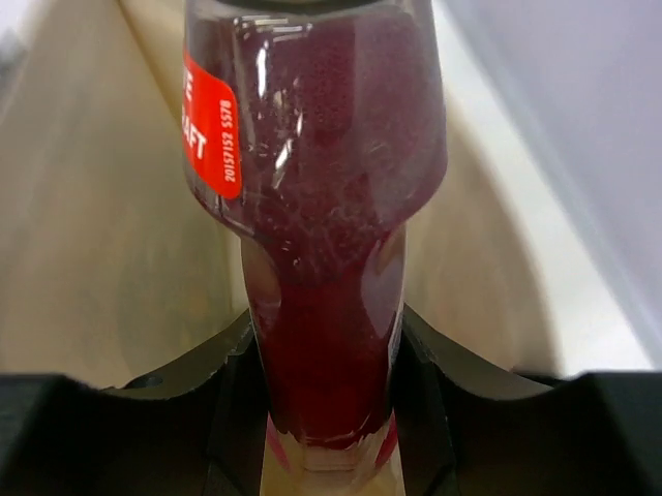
How far back from the lens is the spot at pixel (308, 172) (cm)?
=> 7.3 centimeters
Range to the red squeeze bottle near (316, 186) (cm)?
=> 7.4 centimeters
distance from camera to the spot at pixel (25, 437) (cm)?
=> 3.1 centimeters
Depth of the spot at pixel (149, 68) from the viewer (cm)?
=> 23.9 centimeters
How far does the spot at pixel (213, 116) lie from the point of view of this shot (cm)?
=> 7.2 centimeters
Can you tell how far the spot at pixel (220, 178) is from the camera (cm)?
=> 7.5 centimeters
